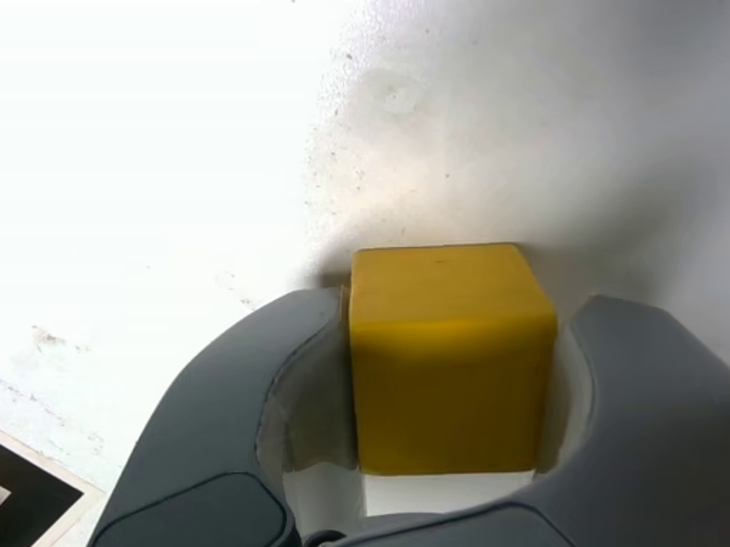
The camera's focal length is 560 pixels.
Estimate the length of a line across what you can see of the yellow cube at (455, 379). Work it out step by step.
Actual size ≈ 5.4 cm
Endpoints: (451, 245), (458, 471)
Apparent size = sqrt((458 - 451)^2 + (471 - 245)^2) = 226 px
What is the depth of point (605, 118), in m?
0.124
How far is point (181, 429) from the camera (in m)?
0.084
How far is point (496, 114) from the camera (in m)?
0.124
